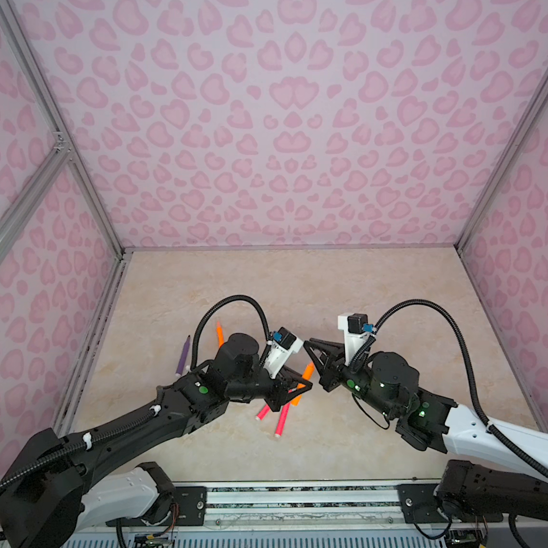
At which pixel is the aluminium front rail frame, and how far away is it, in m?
(311, 515), 0.739 m
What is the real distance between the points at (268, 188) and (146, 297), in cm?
50.7
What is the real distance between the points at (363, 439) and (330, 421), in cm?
8.5
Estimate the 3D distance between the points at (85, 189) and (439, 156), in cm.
101.9
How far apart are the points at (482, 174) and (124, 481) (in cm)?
116.5
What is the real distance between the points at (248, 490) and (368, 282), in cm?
67.9
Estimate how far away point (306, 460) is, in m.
0.810
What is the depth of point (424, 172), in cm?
105.0
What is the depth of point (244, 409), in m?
0.886
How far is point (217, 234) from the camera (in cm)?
122.6
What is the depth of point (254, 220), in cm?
118.4
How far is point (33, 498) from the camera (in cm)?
43.3
